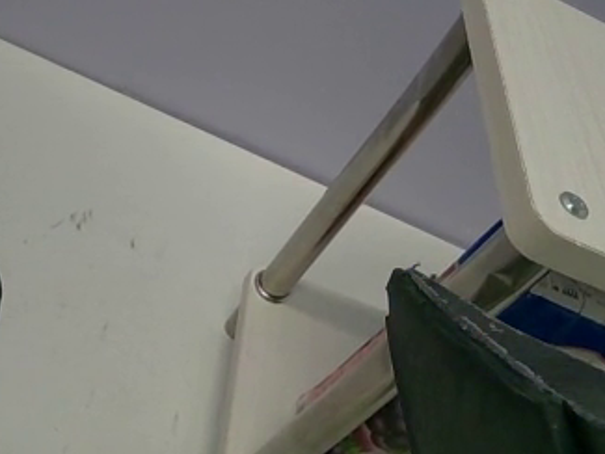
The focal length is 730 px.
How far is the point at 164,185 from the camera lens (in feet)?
2.212

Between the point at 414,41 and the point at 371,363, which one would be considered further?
the point at 414,41

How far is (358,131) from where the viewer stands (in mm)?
739

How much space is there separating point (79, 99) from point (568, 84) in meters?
0.485

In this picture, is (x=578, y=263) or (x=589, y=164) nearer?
(x=578, y=263)

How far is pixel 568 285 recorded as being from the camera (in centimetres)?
33.9

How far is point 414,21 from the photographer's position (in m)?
0.651

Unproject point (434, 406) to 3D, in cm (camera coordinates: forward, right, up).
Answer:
(12.3, 2.1, -2.9)

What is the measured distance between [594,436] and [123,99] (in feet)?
2.273

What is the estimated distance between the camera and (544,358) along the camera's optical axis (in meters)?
0.101

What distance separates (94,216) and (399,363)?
50.7 cm

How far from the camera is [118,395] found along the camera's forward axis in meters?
0.524

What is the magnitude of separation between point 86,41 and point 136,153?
124 millimetres

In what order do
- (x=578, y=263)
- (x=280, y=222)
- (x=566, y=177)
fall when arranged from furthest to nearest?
(x=280, y=222), (x=566, y=177), (x=578, y=263)

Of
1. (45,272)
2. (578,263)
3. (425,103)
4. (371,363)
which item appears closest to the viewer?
(578,263)

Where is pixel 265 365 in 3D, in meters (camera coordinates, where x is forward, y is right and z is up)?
(0.522, -0.027, -0.098)

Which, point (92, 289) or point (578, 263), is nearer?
point (578, 263)

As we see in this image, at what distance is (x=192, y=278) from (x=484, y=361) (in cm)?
53.7

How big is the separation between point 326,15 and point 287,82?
0.081 metres

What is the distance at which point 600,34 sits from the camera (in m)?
0.405

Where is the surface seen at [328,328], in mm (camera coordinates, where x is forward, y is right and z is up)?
(573, 19, -78)

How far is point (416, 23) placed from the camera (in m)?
0.653

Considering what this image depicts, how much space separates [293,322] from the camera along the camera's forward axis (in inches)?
22.00
